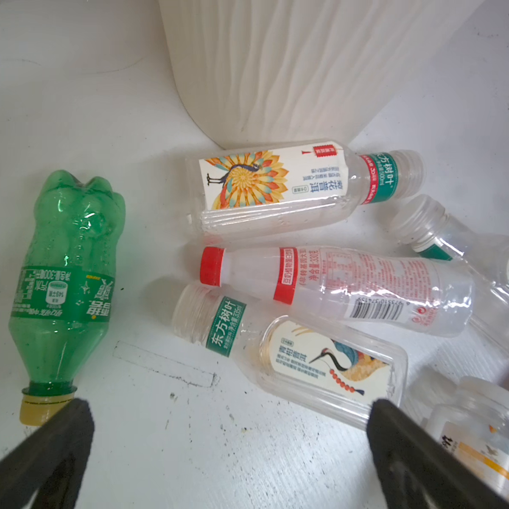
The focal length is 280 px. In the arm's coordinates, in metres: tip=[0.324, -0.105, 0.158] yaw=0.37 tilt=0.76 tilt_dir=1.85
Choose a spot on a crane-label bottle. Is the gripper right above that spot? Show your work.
Crane-label bottle: pixel (292, 352)
Where the gripper would land: (213, 375)
Gap right in the image: about 0.050 m
Gap up in the image: about 0.018 m
Image right, in the arm's axes = (cos(yaw), sin(yaw)) = (cos(0.37), sin(0.37)) = (0.932, 0.362)
Image up, in the arm's axes = (-sin(yaw), cos(yaw)) = (-0.362, 0.932)
Move = gap right * image right + gap up * image up = 0.050 * (0.932, 0.362) + 0.018 * (-0.362, 0.932) = (0.040, 0.035) m
Goal = tip + move = (0.324, -0.105) + (0.040, 0.035) = (0.364, -0.070) m
Length of the move = sqrt(0.040^2 + 0.035^2) = 0.053 m
Lined up (within 0.02 m)? 0.053 >= 0.02, so no
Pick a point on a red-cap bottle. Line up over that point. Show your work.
Red-cap bottle: pixel (332, 286)
Where the gripper would land: (213, 375)
Gap right in the image: about 0.083 m
Gap up in the image: about 0.060 m
Image right, in the arm's axes = (cos(yaw), sin(yaw)) = (cos(0.37), sin(0.37)) = (0.932, 0.362)
Image up, in the arm's axes = (-sin(yaw), cos(yaw)) = (-0.362, 0.932)
Move = gap right * image right + gap up * image up = 0.083 * (0.932, 0.362) + 0.060 * (-0.362, 0.932) = (0.056, 0.086) m
Goal = tip + move = (0.324, -0.105) + (0.056, 0.086) = (0.380, -0.019) m
Length of the move = sqrt(0.056^2 + 0.086^2) = 0.103 m
Lined up before moving (within 0.02 m)? 0.103 >= 0.02, so no
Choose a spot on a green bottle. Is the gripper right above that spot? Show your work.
Green bottle: pixel (67, 282)
Where the gripper would land: (213, 375)
Gap right in the image: about -0.097 m
Gap up in the image: about 0.059 m
Image right, in the arm's axes = (cos(yaw), sin(yaw)) = (cos(0.37), sin(0.37)) = (0.932, 0.362)
Image up, in the arm's axes = (-sin(yaw), cos(yaw)) = (-0.362, 0.932)
Move = gap right * image right + gap up * image up = -0.097 * (0.932, 0.362) + 0.059 * (-0.362, 0.932) = (-0.112, 0.020) m
Goal = tip + move = (0.324, -0.105) + (-0.112, 0.020) = (0.212, -0.085) m
Length of the move = sqrt((-0.112)^2 + 0.020^2) = 0.114 m
Lined up (within 0.02 m)? 0.114 >= 0.02, so no
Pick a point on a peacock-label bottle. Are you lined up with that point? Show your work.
Peacock-label bottle: pixel (279, 185)
Where the gripper would land: (213, 375)
Gap right in the image: about 0.044 m
Gap up in the image: about 0.127 m
Image right, in the arm's axes = (cos(yaw), sin(yaw)) = (cos(0.37), sin(0.37)) = (0.932, 0.362)
Image up, in the arm's axes = (-sin(yaw), cos(yaw)) = (-0.362, 0.932)
Move = gap right * image right + gap up * image up = 0.044 * (0.932, 0.362) + 0.127 * (-0.362, 0.932) = (-0.005, 0.134) m
Goal = tip + move = (0.324, -0.105) + (-0.005, 0.134) = (0.319, 0.029) m
Length of the move = sqrt((-0.005)^2 + 0.134^2) = 0.134 m
Lined up (within 0.02 m)? 0.134 >= 0.02, so no
